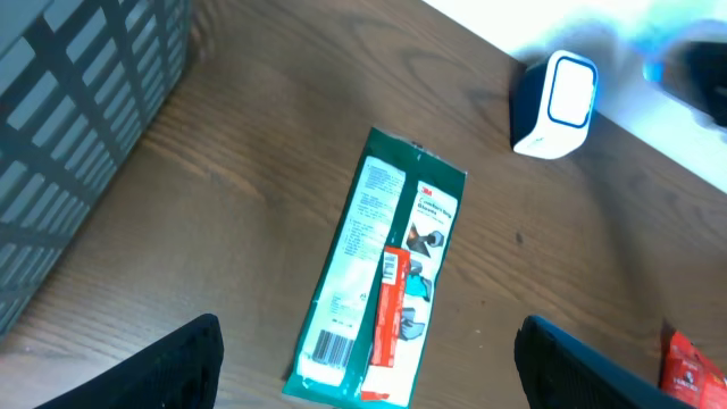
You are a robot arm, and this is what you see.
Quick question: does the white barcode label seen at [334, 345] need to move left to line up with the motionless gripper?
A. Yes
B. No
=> B
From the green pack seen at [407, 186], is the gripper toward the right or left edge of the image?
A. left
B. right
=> A
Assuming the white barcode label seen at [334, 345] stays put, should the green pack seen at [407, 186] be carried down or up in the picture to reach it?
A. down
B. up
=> A
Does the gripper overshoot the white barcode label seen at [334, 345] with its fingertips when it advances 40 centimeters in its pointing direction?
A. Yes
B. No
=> A
